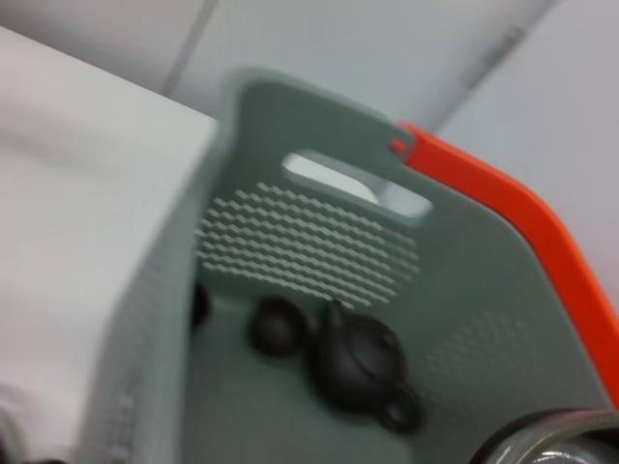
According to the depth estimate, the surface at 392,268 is 441 mm from the camera.
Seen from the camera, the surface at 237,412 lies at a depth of 385 mm.
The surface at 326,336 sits 427 mm from the camera.
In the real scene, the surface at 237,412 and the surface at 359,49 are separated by 361 mm, point to point.
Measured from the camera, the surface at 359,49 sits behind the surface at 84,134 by 89 mm.
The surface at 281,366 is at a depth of 430 mm.
